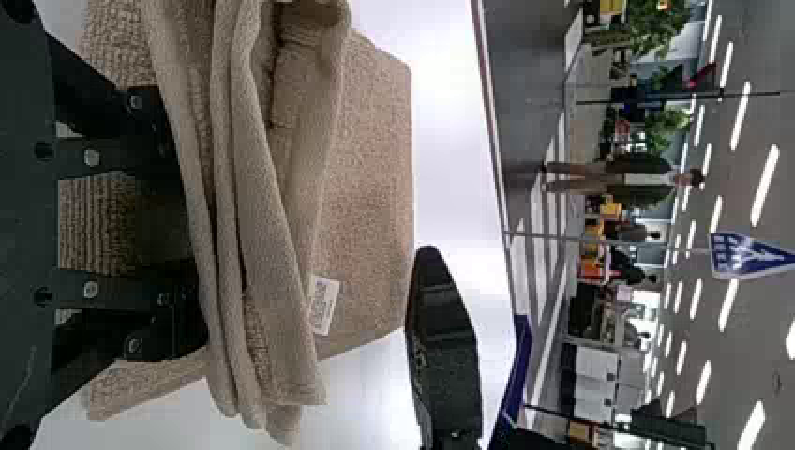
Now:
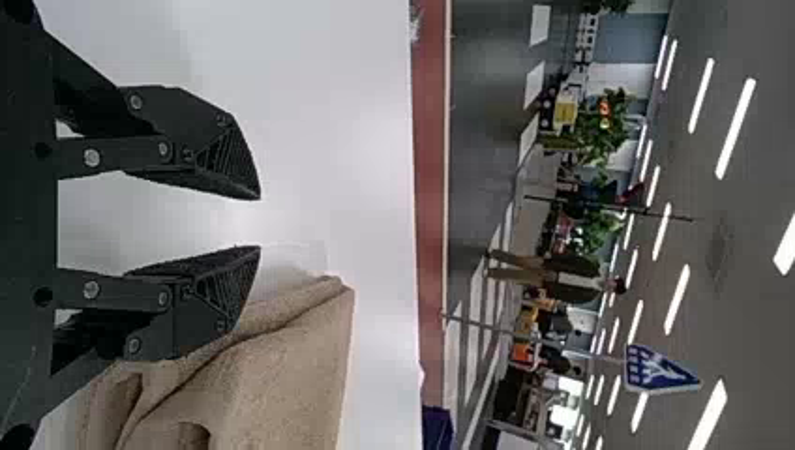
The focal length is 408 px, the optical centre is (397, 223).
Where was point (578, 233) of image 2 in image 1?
[640, 137]
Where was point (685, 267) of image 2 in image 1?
[772, 148]
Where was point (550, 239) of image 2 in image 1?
[608, 148]
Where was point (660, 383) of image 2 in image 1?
[754, 267]
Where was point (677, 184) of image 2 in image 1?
[757, 58]
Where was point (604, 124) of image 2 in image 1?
[661, 5]
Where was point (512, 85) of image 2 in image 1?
out of view
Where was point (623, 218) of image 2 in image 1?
[692, 112]
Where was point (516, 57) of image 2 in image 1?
out of view
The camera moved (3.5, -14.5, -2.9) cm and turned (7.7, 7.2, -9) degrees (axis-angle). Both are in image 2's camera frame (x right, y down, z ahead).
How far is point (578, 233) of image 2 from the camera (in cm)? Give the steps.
Same point in image 1: (640, 137)
Lens distortion: small
Without the rotation = (640, 137) rotated by (-7.7, -7.2, 9) degrees = (578, 229)
Disparity in y = 229 - 233 = -4 px, too small to triangulate
Depth ≈ 1187.9 cm
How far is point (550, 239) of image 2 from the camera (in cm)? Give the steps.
Same point in image 1: (608, 148)
Lens distortion: small
Without the rotation = (608, 148) rotated by (-7.7, -7.2, 9) degrees = (549, 234)
Disparity in y = 234 - 239 = -5 px, too small to triangulate
Depth ≈ 1135.0 cm
